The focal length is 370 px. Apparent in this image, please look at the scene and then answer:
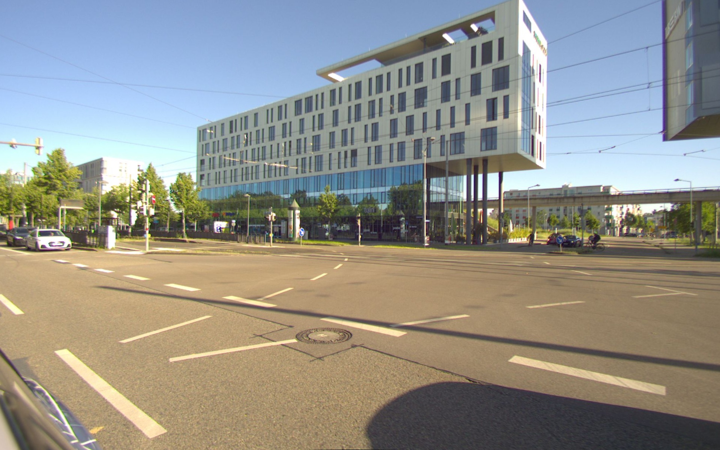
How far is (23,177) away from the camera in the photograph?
43.2 m

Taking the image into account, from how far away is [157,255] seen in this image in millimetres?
20306

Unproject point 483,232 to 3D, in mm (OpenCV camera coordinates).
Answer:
(16335, 1107, 47379)

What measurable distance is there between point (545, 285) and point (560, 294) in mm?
1227

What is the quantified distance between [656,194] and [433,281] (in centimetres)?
5802

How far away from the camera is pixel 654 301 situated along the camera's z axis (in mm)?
7587

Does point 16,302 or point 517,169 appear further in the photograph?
point 517,169

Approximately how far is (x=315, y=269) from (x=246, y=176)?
6837cm

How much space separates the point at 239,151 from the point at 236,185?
7.13 m

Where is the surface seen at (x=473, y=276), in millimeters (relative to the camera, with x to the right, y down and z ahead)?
(3704, 1580, 11620)

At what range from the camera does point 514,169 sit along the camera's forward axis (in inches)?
2150

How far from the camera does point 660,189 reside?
51967 mm

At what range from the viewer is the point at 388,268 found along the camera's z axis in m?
13.9

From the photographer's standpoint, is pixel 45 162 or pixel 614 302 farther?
pixel 45 162

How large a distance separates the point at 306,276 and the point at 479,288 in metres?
5.11

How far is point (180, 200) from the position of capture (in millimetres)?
40928

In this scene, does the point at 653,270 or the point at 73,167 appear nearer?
the point at 653,270

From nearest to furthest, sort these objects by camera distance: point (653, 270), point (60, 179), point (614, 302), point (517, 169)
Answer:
point (614, 302)
point (653, 270)
point (60, 179)
point (517, 169)

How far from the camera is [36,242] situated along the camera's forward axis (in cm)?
2380

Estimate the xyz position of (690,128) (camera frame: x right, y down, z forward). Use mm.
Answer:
(33867, -9326, 37714)

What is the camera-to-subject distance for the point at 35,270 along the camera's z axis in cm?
1359

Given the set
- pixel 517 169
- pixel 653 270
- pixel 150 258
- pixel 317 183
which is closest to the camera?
pixel 653 270

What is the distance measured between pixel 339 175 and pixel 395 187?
35.8 feet
